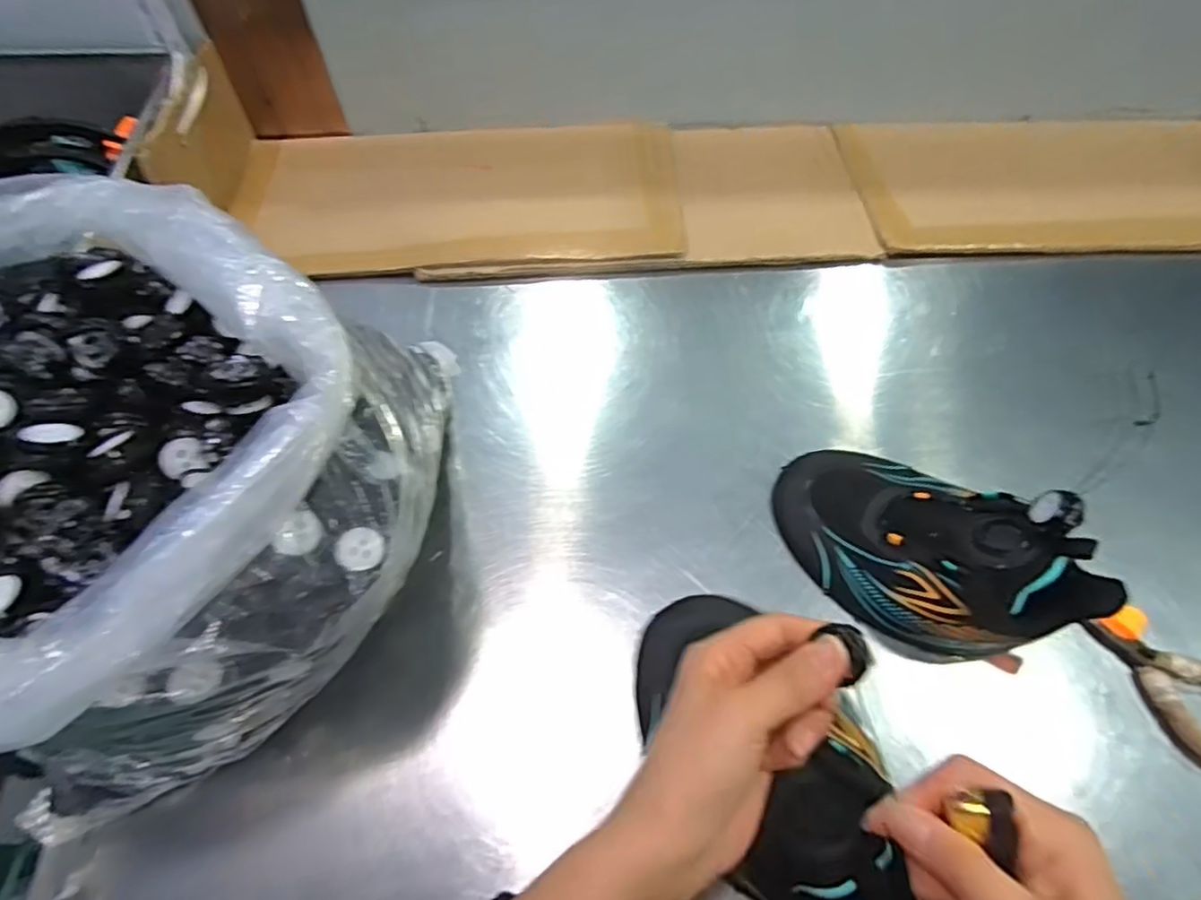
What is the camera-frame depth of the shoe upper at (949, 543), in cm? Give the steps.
Opposite edges: (776, 526), (1127, 592)
Real span across the view ≈ 22.7 cm
Span in the image = √((1127 − 776)² + (592 − 526)²) = 357 px
Focal length ≈ 650 px
Depth = focal length × real span / span in the image = 650 × 22.7 / 357 = 41.3 cm
